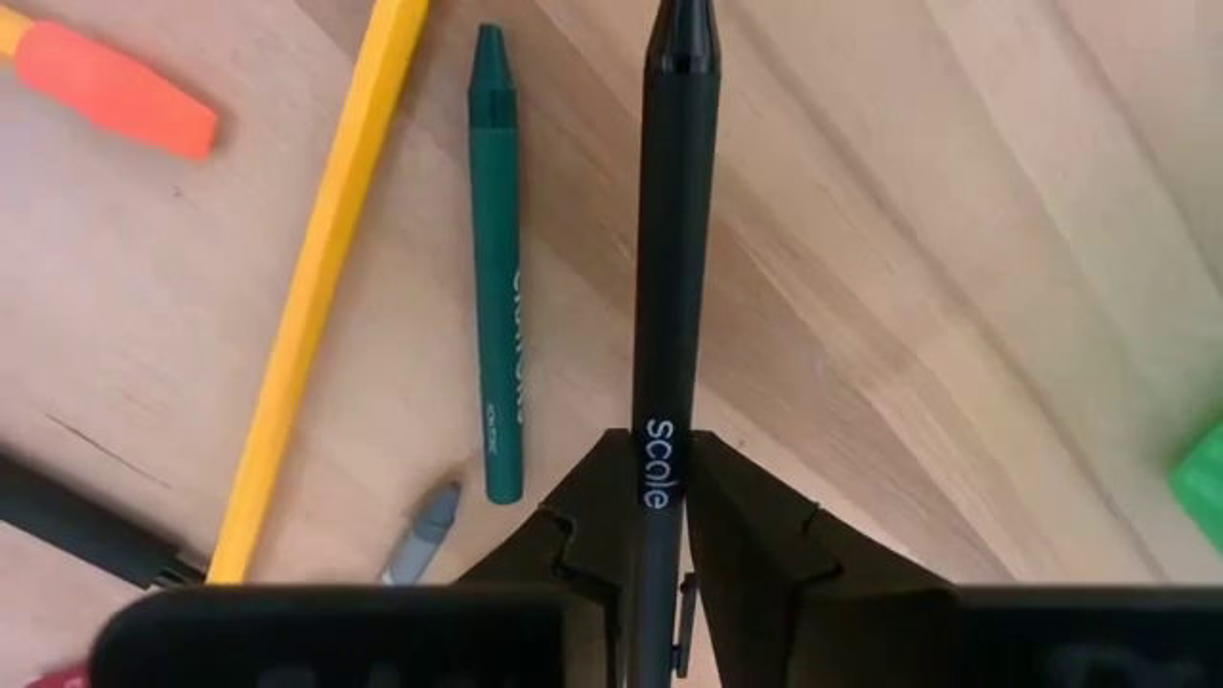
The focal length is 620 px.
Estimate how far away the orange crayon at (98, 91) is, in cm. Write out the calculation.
Physical size: about 1.1 cm
Opposite edges: (87, 116), (118, 53)
Size in pixels = sqrt((118 - 87)^2 + (116 - 53)^2) = 70 px
Depth = focal length * physical size / size in pixels = 620 * 1.1 / 70 = 9.7 cm
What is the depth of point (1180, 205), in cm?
11.2
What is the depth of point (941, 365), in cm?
12.4
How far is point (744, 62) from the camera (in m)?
0.101
